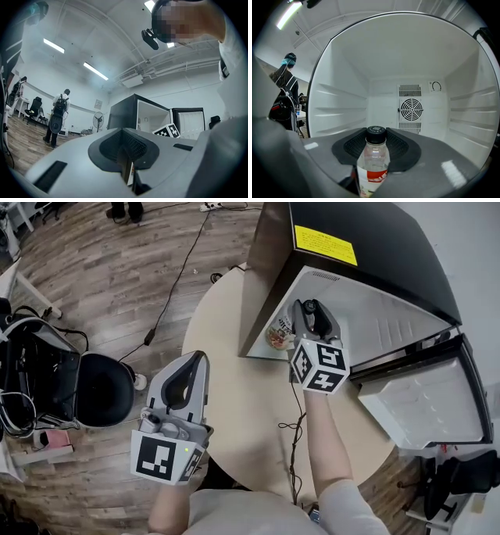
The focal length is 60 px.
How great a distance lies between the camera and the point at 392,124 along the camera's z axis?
0.21 metres

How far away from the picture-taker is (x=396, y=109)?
21.4 cm

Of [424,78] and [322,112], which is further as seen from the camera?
[424,78]

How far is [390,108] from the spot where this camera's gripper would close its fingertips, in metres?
0.13

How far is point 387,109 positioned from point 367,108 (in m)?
0.08

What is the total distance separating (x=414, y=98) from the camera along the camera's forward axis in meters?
0.20

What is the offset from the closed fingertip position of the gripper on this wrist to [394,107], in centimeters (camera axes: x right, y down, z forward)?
(7.5, -1.9, 11.1)

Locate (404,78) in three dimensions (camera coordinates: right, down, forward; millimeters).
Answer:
(116, -83, 219)

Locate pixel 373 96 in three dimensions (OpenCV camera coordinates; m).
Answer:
(-0.014, -0.009, 0.245)

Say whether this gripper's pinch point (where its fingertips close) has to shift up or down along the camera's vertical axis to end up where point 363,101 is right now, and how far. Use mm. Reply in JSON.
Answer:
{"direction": "up", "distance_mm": 42}

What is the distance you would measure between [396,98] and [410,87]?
74 mm

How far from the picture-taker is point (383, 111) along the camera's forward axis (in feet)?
0.74

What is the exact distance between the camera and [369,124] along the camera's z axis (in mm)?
236

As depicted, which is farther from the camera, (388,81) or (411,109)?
(388,81)

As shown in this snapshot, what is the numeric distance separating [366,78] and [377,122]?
0.602 ft

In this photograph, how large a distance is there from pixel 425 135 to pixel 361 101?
0.938 ft

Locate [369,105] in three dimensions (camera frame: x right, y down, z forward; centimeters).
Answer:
(-2.9, 3.1, 24.5)

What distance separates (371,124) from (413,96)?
203mm

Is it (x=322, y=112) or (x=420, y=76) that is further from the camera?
(x=420, y=76)

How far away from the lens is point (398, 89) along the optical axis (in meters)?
0.22

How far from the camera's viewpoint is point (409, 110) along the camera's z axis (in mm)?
197

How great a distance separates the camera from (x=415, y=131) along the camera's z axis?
18.4cm

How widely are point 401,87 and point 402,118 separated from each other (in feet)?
0.40

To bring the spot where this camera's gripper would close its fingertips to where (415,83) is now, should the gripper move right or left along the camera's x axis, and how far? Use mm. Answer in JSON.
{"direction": "right", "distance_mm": 162}

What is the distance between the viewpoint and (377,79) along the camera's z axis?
9.70 inches
